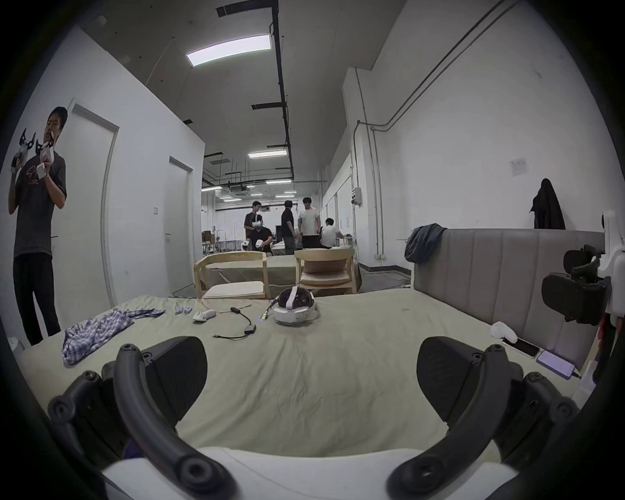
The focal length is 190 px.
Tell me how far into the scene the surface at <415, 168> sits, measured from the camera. It's roughly 2.73 metres from the lens.
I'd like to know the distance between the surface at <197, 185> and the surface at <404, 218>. The distance is about 4.27 metres.
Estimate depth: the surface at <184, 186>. About 2.88 metres.
